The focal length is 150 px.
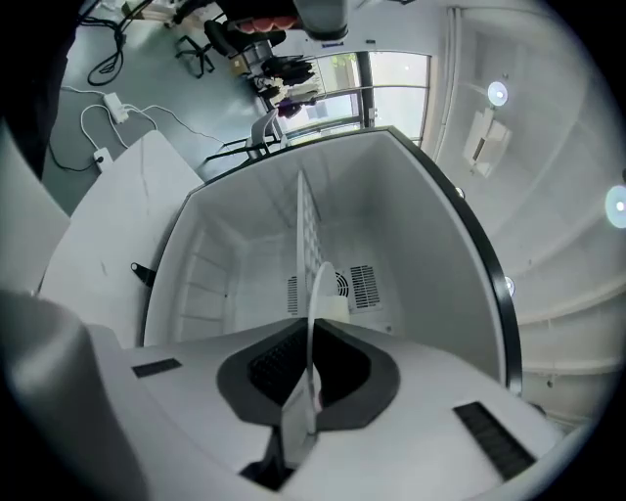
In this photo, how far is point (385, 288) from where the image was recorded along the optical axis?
0.285 meters

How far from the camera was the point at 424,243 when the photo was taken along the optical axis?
6.22 inches

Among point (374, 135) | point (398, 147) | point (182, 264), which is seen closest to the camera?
point (398, 147)

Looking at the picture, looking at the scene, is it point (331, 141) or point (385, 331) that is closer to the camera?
point (331, 141)

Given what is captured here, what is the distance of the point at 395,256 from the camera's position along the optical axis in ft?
0.877

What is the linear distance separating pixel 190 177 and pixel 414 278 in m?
0.514

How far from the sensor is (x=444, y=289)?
12.6cm

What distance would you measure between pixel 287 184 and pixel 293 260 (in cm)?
17.7

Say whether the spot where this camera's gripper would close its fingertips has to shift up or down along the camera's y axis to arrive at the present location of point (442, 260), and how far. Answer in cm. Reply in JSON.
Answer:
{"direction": "up", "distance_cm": 3.9}

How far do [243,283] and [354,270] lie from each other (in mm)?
281

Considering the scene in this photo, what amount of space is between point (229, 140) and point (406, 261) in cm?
192.1

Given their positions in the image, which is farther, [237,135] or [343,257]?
[237,135]

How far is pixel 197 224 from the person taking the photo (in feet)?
0.898

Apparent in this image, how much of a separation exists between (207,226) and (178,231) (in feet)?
0.251

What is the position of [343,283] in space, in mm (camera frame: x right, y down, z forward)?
(65, 76, 309)

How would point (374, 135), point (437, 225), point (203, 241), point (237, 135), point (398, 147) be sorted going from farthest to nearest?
point (237, 135) > point (203, 241) > point (374, 135) > point (398, 147) > point (437, 225)

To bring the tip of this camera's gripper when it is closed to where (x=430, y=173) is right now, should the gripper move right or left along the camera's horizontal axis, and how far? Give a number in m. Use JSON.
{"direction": "right", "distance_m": 0.138}

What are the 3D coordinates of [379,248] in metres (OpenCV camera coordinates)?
(0.153, 0.000, 0.327)

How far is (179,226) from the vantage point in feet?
0.762

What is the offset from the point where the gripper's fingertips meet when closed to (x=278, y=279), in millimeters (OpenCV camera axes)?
(-77, 23, 238)

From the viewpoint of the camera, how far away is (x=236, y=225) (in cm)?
34.5

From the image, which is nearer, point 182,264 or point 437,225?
point 437,225

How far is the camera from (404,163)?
0.535 feet

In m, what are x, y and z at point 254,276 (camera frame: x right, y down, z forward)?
(-0.150, 0.074, 0.361)

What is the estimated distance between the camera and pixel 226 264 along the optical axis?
0.349 meters

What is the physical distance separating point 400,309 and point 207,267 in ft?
1.374

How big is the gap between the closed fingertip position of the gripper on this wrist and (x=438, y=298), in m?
0.157
